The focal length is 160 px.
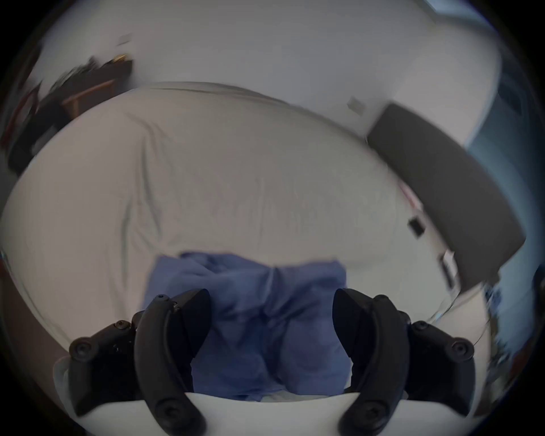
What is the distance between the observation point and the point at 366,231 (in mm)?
296

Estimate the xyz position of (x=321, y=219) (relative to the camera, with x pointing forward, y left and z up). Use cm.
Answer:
(27.8, -8.6, -0.1)

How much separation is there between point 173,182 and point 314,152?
1.273 ft

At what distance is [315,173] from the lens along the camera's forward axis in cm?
37.1

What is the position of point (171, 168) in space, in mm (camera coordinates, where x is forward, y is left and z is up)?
(250, 187, 92)

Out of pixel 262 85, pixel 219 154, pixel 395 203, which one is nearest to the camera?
pixel 219 154

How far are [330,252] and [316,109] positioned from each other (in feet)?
3.927

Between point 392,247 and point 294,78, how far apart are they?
1.299 meters

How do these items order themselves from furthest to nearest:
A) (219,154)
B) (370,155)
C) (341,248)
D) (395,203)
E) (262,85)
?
(262,85)
(370,155)
(395,203)
(219,154)
(341,248)

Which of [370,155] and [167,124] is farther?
[370,155]

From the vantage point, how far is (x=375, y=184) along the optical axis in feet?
1.511

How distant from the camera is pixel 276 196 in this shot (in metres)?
0.280

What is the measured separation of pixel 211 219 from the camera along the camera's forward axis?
0.704ft

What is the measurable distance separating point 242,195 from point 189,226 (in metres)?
0.099

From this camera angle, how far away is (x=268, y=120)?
527 millimetres

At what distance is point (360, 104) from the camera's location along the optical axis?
3.446 feet

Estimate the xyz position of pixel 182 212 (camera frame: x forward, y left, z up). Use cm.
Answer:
(20.6, 12.9, 0.9)

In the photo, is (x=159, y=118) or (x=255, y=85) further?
(x=255, y=85)

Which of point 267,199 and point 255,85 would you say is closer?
point 267,199

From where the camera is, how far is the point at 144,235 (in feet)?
0.549

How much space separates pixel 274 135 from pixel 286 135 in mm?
48

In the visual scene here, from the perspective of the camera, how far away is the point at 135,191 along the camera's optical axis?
199 millimetres

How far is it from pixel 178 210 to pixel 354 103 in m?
1.556
